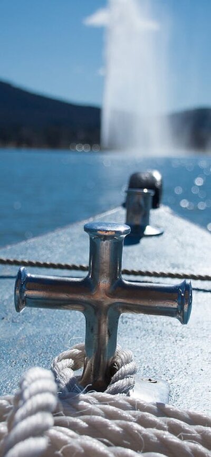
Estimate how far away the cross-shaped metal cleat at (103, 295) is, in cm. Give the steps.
Opposite edges: (16, 311), (127, 225)
Actual size ≈ 11.6 cm
Apparent size = sqrt((127 - 16)^2 + (311 - 225)^2) = 140 px
Focal length ≈ 960 px
Distance = focal length * actual size / apparent size = 960 * 11.6 / 140 = 79.5 cm
